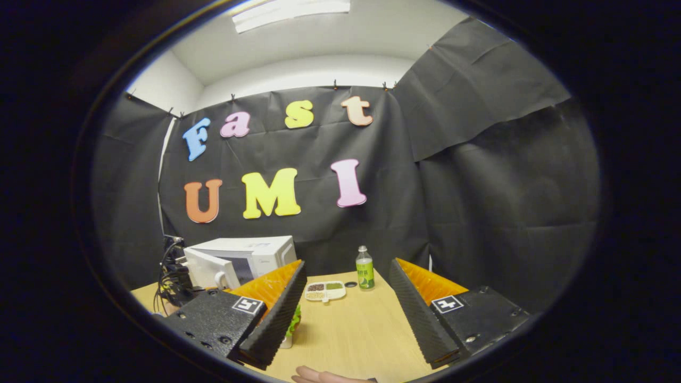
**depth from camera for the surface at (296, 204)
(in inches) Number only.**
36.8

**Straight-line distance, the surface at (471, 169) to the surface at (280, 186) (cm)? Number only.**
98.6

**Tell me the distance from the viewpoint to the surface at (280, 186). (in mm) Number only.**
944

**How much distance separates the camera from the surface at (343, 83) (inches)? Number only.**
45.4

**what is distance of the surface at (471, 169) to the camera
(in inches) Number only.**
22.4

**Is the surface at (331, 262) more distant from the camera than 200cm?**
no

